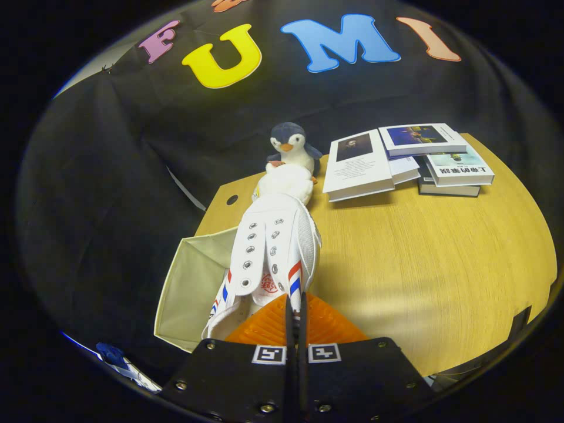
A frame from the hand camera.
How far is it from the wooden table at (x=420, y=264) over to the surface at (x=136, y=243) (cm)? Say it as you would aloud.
one hundred seven centimetres
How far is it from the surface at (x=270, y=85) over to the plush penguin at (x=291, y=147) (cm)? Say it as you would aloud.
thirty-four centimetres
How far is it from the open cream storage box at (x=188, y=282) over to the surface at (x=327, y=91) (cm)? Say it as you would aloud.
eighty centimetres
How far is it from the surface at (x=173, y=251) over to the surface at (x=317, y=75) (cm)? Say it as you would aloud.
one hundred thirteen centimetres
